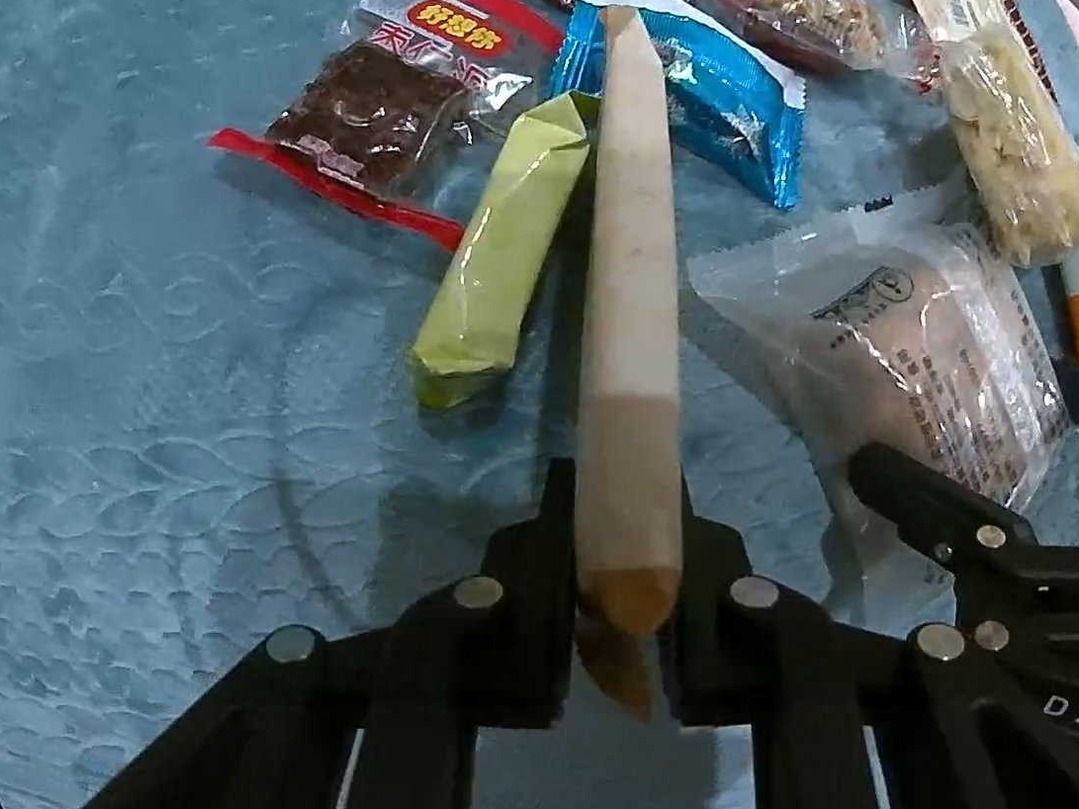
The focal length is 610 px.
<question>Picture this frame reflected across its vertical center line. On which side of the green bar at (503,237), right or left, does the blue foil packet at (706,99) land?</question>
<answer>left</answer>
<question>For a loop over y counting up from 0 in top-left-origin pixel coordinates, which is reached first, the blue foil packet at (706,99) or the green bar at (503,237)?</question>
<answer>the blue foil packet</answer>
<question>If the robot shifts sideways to the camera's left, does it go toward or away from the blue foil packet at (706,99)?</question>
<answer>away from</answer>
